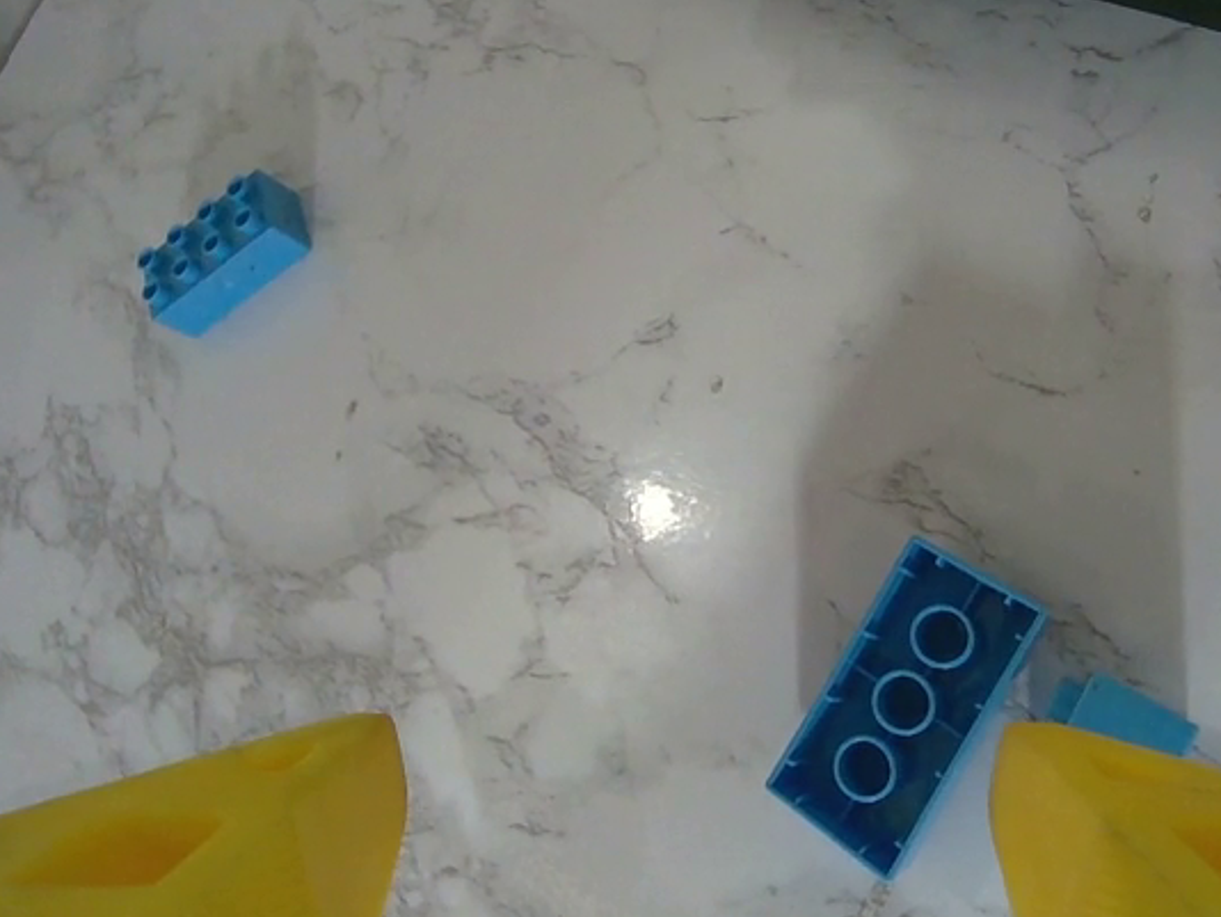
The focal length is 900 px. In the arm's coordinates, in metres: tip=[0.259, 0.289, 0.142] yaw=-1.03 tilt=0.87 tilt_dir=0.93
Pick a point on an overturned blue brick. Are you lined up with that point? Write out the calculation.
Overturned blue brick: at (913, 703)
Going straight down, the gripper lands at: (910, 762)
Error right in the picture ≈ 0.001 m
Error up in the picture ≈ 0.012 m
Picture right, in the arm's axes = (cos(yaw), sin(yaw)) = (cos(-1.03), sin(-1.03)) = (0.515, -0.857)
Picture up, in the arm's axes = (-sin(yaw), cos(yaw)) = (0.857, 0.515)
Move = error right × picture right + error up × picture up = 0.001 × (0.515, -0.857) + 0.012 × (0.857, 0.515) = (0.011, 0.005) m
Goal = tip + move = (0.259, 0.289) + (0.011, 0.005) = (0.270, 0.294) m
Distance to move = √(0.011² + 0.005²) = 0.012 m
Lined up (within 0.02 m)? 0.012 < 0.02, so yes
